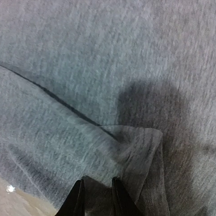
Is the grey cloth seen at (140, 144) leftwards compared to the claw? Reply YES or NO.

NO

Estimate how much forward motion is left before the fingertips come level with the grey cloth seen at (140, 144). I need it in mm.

6 mm

